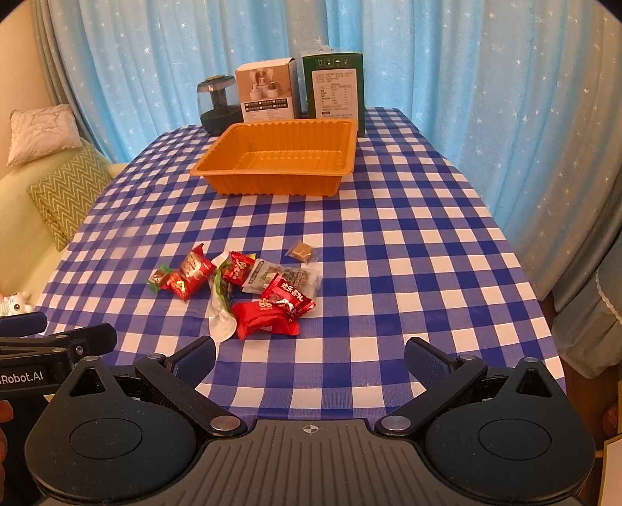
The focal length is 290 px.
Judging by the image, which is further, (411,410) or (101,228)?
(101,228)

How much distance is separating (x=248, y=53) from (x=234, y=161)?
0.563 m

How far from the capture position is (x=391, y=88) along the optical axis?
0.756 meters

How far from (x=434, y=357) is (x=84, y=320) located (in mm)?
453

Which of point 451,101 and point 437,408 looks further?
point 451,101

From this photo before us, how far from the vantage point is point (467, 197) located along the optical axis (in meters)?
0.443

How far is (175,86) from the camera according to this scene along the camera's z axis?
3.039 feet

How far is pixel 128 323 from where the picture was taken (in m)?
0.328

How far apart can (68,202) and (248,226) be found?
1166 mm

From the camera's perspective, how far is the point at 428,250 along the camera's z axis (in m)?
0.371

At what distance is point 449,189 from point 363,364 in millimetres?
359

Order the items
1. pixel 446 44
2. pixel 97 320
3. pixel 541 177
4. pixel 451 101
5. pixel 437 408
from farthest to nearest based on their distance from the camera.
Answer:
pixel 541 177
pixel 451 101
pixel 446 44
pixel 97 320
pixel 437 408

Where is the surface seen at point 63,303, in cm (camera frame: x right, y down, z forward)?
(-41.9, 5.8, 35.5)

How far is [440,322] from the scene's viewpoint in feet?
0.971

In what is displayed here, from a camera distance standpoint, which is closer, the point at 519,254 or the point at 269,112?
the point at 269,112

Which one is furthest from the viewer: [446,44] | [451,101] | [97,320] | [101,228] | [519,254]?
[519,254]

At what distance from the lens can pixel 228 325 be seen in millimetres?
312

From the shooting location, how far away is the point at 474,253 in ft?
1.169

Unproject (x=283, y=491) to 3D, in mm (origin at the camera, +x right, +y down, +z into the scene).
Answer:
(-5, 37, 38)

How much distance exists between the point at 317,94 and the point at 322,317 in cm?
48.6

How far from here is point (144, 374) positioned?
7.2cm

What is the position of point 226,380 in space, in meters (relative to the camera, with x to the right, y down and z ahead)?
(-0.088, 0.113, 0.274)

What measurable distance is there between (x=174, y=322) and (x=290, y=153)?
41.7 cm
